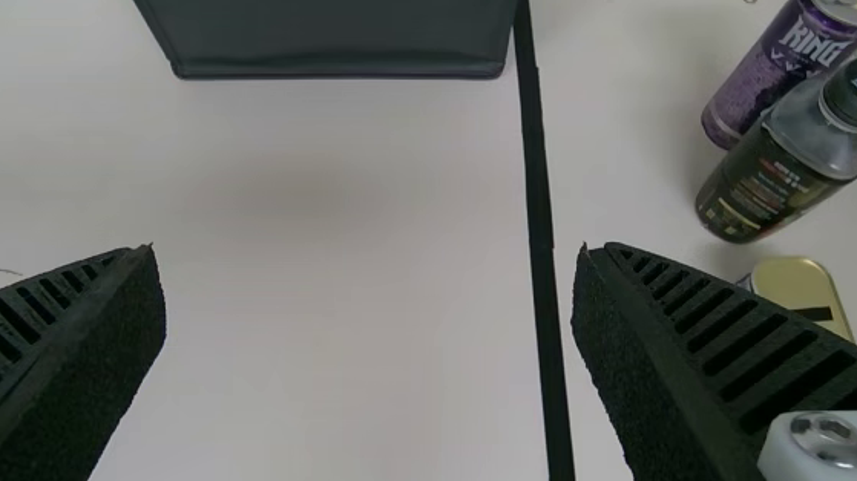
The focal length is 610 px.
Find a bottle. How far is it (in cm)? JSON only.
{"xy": [814, 143], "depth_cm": 36.4}
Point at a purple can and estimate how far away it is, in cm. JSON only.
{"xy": [842, 5], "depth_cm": 38.2}
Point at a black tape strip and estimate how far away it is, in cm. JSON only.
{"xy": [535, 155], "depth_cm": 50.5}
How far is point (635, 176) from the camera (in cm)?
49.9
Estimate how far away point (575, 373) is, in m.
0.430
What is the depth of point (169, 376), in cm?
42.3
